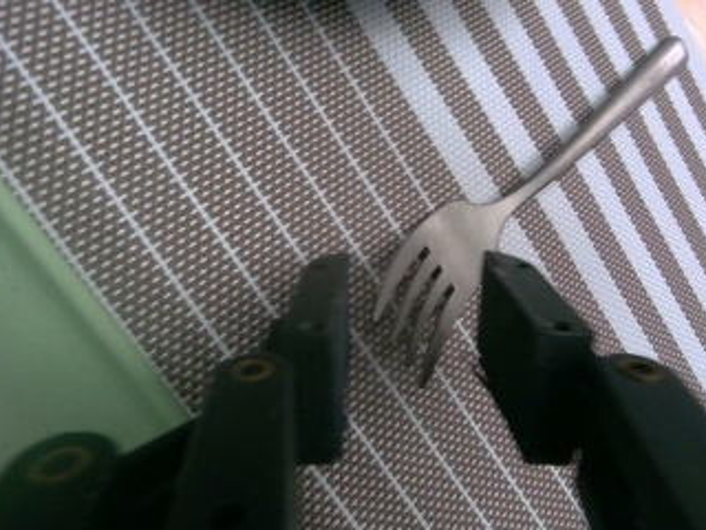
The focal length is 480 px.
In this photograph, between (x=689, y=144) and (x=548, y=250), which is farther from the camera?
(x=689, y=144)

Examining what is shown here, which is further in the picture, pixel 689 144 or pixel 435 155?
pixel 689 144

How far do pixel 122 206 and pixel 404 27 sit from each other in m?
0.09

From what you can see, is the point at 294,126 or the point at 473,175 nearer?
the point at 294,126

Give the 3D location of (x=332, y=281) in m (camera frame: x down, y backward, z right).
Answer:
(0.003, -0.082, -0.003)

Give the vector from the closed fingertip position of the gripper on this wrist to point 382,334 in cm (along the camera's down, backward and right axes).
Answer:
(1.0, -0.1, -0.6)

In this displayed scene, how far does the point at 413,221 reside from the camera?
121 millimetres

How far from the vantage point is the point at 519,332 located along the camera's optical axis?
7.8 cm

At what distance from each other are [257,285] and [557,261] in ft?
0.29

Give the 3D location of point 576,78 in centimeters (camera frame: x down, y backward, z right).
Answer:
(-6.2, -15.6, 7.5)

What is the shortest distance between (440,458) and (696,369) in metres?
0.11

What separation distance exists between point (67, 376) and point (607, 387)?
0.281 feet

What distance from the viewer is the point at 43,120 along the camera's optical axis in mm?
90

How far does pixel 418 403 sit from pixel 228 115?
0.08 m

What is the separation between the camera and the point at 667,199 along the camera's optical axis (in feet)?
0.55

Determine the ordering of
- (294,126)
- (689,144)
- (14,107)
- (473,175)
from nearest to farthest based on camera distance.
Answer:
(14,107) → (294,126) → (473,175) → (689,144)

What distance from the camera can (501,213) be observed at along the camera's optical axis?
0.427 feet

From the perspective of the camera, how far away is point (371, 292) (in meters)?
0.11

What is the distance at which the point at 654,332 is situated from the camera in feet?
0.51

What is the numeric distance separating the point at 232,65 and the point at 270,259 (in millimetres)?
44

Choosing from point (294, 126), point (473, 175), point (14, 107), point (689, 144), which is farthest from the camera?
point (689, 144)

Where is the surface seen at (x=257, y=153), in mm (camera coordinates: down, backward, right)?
(-25, -107, -21)

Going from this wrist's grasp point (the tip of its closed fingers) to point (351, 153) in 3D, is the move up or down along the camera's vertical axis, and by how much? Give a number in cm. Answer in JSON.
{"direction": "up", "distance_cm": 3.3}

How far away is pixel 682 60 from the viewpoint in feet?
0.58

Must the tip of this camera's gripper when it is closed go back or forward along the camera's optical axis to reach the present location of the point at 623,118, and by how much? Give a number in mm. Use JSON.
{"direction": "forward", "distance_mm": 46}

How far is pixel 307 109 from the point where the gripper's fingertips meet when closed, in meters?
0.05

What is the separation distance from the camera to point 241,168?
105mm
